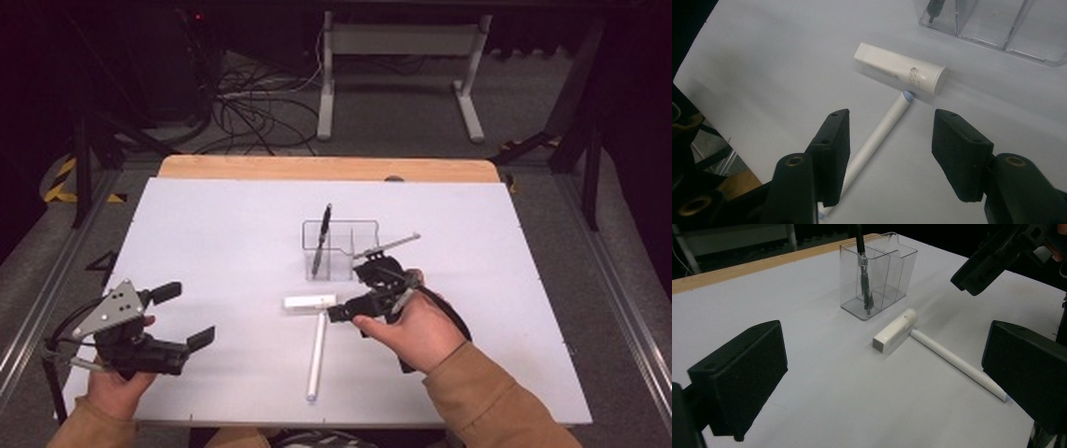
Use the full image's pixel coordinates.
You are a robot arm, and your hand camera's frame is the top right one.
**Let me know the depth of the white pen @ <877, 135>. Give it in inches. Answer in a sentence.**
In camera coordinates, the white pen @ <877, 135> has a depth of 7.3 in.

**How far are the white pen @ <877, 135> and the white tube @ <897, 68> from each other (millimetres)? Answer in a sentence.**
Measured point to point, the white pen @ <877, 135> and the white tube @ <897, 68> are 63 mm apart.

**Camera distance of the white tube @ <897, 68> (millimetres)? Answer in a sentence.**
From the lens, the white tube @ <897, 68> is about 179 mm away.

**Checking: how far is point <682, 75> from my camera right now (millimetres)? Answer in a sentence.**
From where the picture was taken, point <682, 75> is about 349 mm away.

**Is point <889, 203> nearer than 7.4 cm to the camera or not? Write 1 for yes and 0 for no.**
0

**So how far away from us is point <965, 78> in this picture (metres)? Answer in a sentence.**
Point <965, 78> has a depth from the camera of 0.178 m.

